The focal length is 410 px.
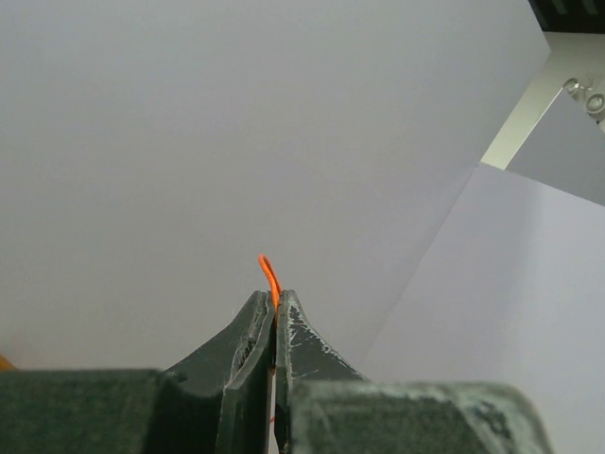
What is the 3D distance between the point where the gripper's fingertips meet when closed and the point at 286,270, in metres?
0.641

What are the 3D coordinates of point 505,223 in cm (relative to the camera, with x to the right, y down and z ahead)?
(43.7, -0.7, 87.6)

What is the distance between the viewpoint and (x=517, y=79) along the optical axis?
0.919m

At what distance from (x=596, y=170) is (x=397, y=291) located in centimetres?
85.5

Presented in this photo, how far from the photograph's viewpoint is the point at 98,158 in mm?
539

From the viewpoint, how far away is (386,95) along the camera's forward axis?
74.5cm

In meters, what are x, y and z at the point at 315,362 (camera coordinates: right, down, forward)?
(0.003, 0.027, 0.082)

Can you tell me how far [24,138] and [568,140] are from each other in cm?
134.4

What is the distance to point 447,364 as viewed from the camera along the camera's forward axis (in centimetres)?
87.3

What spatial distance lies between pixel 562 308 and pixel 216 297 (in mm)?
636

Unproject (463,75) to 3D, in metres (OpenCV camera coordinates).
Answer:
(0.327, -0.308, 0.826)

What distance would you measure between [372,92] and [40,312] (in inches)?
25.23

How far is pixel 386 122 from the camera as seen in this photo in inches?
30.32

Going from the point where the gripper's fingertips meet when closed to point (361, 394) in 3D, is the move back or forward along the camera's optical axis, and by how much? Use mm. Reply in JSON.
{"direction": "back", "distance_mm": 116}

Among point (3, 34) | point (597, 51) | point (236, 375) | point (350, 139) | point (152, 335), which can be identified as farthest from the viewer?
point (597, 51)

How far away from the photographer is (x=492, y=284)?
0.854 metres

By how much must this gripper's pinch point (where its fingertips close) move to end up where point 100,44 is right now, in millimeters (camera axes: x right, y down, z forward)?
(-238, -249, 345)

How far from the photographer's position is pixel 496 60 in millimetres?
858

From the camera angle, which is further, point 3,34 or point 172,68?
point 172,68

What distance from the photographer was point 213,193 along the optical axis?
0.643m

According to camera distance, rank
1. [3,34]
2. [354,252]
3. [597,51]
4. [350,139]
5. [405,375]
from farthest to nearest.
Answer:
[597,51] > [405,375] > [354,252] > [350,139] > [3,34]

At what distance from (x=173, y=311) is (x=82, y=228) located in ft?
0.693

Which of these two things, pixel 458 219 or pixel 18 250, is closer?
pixel 18 250

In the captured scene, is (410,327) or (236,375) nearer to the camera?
(236,375)

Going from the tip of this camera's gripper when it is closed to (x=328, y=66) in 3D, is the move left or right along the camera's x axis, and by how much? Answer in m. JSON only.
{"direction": "right", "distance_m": 0.051}

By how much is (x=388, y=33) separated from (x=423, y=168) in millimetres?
291

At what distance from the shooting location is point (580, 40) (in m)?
2.695
